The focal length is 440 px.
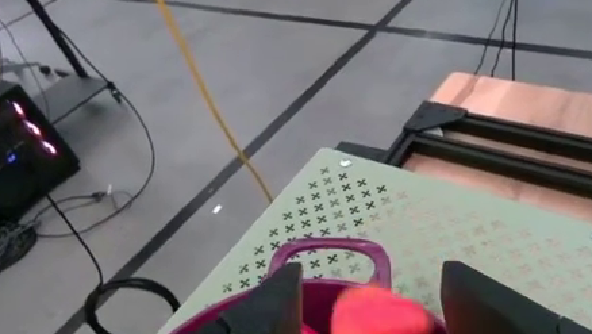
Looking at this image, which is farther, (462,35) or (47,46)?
(47,46)

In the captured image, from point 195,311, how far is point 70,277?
1.760 meters

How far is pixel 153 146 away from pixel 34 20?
244.9 cm

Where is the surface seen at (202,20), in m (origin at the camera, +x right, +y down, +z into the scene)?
(-0.680, -1.064, 3.354)

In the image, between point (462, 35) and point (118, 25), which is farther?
point (118, 25)

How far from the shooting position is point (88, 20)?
12.931 ft

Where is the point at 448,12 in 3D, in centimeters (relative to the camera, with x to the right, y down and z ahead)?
(90.7, -91.3, 260.5)

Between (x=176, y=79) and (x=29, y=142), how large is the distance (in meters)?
0.920

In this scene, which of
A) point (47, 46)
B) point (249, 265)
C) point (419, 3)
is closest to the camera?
point (249, 265)

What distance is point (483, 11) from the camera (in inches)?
99.34

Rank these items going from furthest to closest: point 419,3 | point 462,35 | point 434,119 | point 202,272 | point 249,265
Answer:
point 419,3 → point 462,35 → point 202,272 → point 434,119 → point 249,265

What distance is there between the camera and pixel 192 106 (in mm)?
2504

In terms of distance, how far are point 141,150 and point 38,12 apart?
1018mm

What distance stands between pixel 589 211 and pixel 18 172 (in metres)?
2.353

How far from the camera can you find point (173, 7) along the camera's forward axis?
3713mm

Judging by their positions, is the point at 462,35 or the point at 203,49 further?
the point at 203,49

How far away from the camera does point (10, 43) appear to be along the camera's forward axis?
3545 mm

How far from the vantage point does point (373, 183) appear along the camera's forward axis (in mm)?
307

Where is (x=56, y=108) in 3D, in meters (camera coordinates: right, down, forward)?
(-1.309, -0.313, 2.521)

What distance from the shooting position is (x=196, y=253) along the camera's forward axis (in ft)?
5.505

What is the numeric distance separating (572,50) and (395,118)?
97.3cm

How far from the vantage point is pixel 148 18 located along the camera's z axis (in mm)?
3658

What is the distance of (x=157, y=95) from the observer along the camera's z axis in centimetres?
269.3
